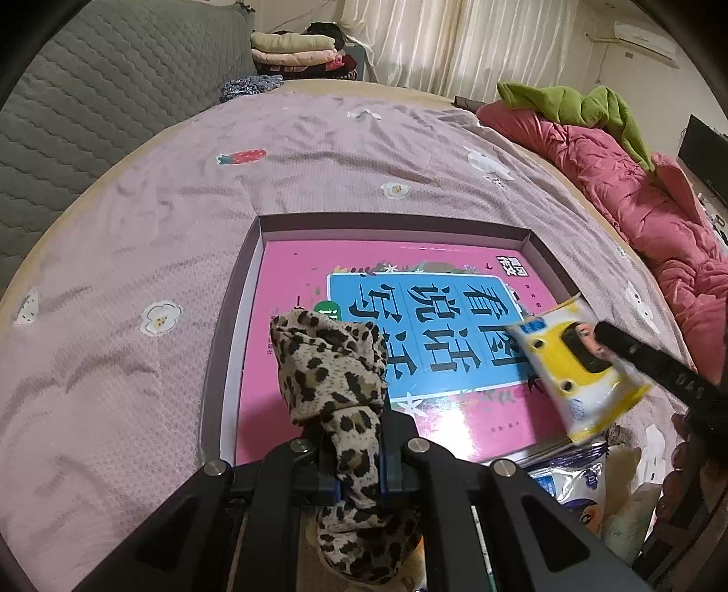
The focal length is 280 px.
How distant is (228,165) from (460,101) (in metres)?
1.229

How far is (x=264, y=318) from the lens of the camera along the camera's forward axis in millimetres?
192

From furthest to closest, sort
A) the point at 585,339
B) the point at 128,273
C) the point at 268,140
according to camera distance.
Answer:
the point at 268,140
the point at 128,273
the point at 585,339

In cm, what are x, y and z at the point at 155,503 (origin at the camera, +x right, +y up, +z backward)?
(-11.3, -10.2, -9.6)

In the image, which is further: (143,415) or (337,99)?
(337,99)

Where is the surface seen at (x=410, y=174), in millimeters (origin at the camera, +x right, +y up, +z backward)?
(67, 195, -339)

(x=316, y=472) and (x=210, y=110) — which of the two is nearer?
(x=316, y=472)

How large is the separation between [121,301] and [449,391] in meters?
0.271

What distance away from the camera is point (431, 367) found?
0.180 meters

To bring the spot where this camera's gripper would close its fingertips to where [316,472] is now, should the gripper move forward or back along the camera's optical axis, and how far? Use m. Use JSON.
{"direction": "back", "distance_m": 0.056}

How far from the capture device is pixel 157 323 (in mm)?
174

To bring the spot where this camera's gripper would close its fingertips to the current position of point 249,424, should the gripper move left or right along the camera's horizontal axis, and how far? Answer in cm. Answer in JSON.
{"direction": "left", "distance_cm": 6.3}

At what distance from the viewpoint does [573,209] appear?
0.403 metres

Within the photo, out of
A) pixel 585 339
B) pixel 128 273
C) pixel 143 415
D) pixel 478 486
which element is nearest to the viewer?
pixel 478 486

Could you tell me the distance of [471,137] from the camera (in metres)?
0.538

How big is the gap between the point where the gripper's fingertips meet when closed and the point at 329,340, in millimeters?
39

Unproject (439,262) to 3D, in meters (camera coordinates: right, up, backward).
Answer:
(0.075, 0.054, -0.255)

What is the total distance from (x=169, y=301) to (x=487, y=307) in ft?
0.871

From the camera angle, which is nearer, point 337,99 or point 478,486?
point 478,486

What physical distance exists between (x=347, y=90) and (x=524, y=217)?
3.208ft

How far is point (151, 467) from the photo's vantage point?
0.111 m

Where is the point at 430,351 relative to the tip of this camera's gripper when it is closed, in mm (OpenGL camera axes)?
(48, 12, -58)

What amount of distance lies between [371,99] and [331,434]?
91.1cm

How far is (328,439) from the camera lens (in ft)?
0.275

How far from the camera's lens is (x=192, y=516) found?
0.049 metres

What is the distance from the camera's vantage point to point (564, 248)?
30.3 cm
